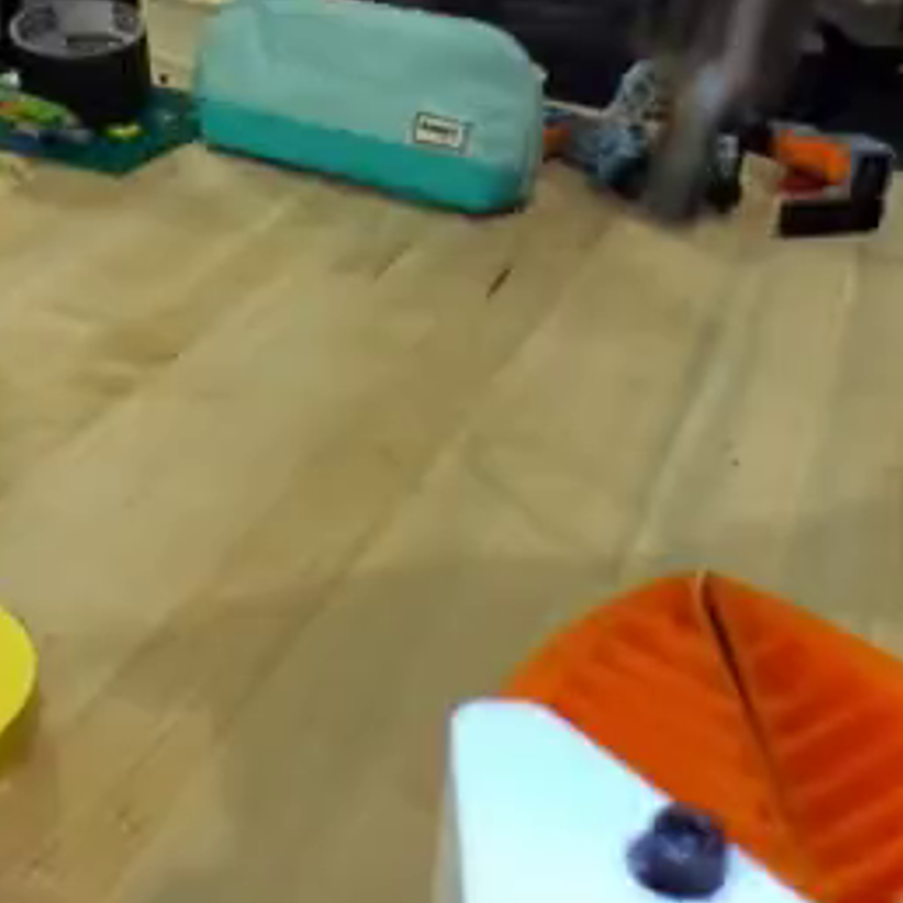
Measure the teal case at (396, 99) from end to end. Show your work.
True span: about 21.9 cm
Edge pixels: (202, 56), (540, 131)
Apparent span = sqrt((540 - 202)^2 + (131 - 56)^2) = 346 px
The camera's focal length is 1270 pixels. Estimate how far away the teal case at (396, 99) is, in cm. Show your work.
Depth = focal length * true span / apparent span = 1270 * 21.9 / 346 = 80.4 cm
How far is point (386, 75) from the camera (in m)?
0.76
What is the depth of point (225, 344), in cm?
60.7
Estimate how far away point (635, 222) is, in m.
0.79
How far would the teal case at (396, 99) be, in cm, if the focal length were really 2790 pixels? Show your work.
Depth = focal length * true span / apparent span = 2790 * 21.9 / 346 = 176.6 cm
